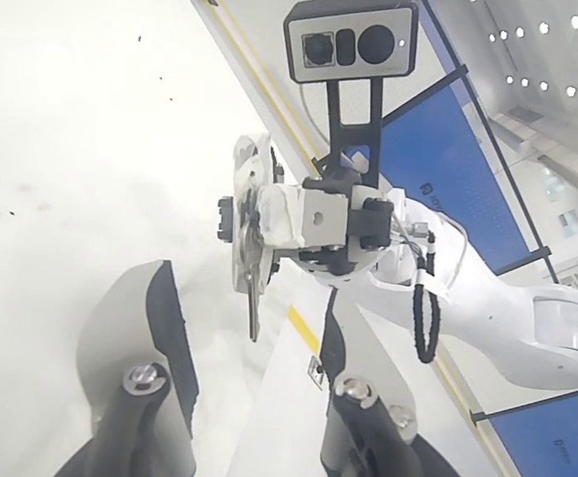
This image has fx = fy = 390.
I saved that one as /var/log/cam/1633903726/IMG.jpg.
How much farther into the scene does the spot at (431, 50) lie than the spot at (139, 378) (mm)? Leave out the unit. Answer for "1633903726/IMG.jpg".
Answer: 2613
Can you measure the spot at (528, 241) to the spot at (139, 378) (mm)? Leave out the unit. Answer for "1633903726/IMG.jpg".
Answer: 3440
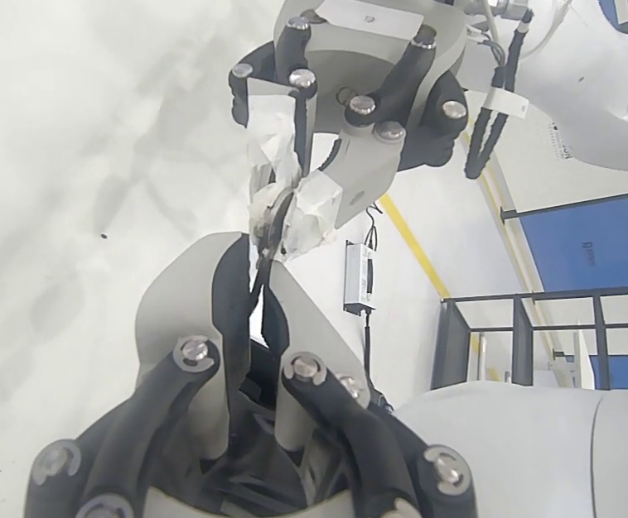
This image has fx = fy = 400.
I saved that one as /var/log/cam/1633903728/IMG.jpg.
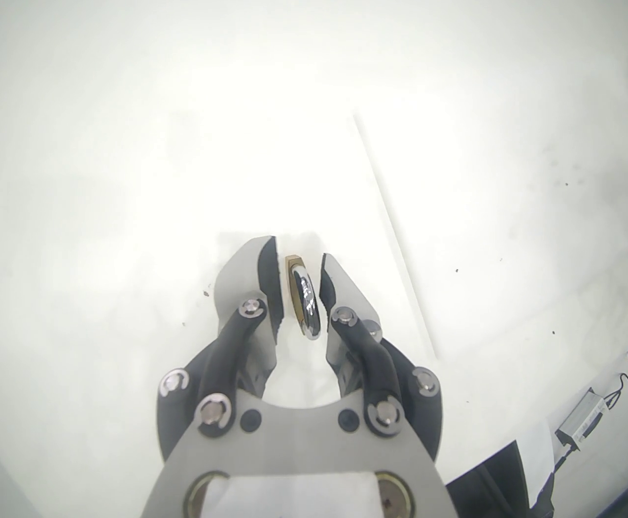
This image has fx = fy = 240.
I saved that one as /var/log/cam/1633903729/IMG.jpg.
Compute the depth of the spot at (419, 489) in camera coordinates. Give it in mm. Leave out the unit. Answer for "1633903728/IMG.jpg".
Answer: 71
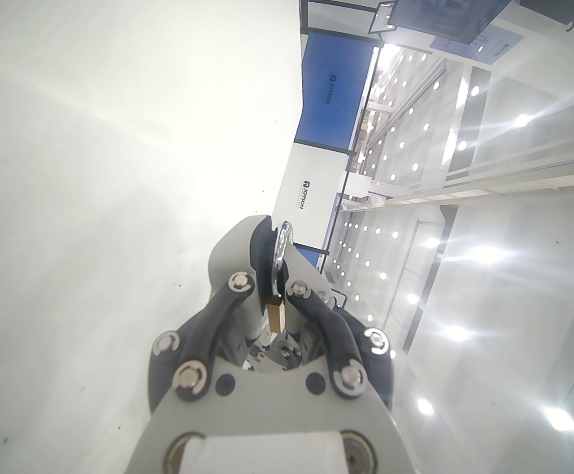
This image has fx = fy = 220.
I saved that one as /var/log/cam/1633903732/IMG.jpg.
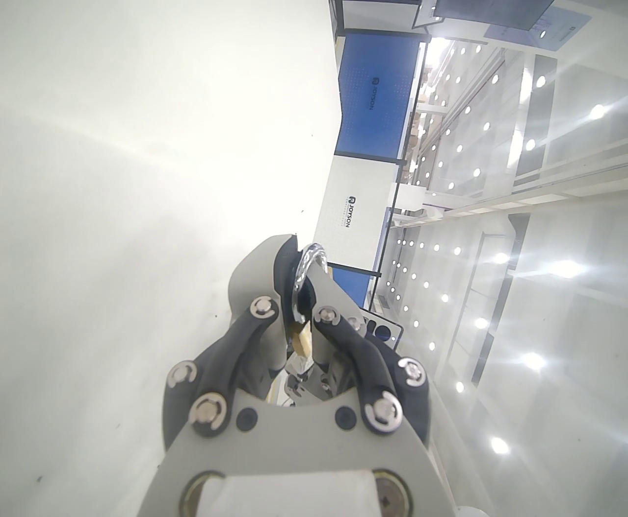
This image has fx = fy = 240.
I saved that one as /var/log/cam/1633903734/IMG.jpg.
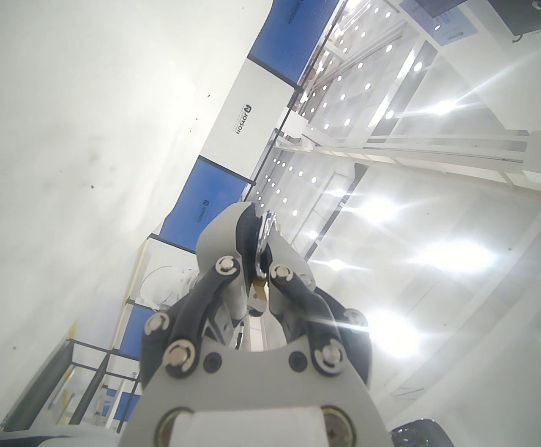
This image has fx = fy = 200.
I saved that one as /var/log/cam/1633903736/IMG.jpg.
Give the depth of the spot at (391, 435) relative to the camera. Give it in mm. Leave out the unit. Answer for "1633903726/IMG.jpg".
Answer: 74
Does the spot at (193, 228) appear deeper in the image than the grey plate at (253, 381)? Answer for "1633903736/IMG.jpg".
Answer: yes
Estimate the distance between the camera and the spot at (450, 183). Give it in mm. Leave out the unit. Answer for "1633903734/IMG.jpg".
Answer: 5398
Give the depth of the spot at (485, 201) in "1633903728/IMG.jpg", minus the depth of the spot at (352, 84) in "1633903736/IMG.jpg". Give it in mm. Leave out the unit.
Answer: -1236
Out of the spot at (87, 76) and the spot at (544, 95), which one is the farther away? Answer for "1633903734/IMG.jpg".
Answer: spot at (544, 95)
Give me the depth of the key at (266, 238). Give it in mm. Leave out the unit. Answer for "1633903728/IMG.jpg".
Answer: 114
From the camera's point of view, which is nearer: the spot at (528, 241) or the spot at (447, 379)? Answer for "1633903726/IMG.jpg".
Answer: spot at (528, 241)
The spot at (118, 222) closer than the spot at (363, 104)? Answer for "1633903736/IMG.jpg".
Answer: yes
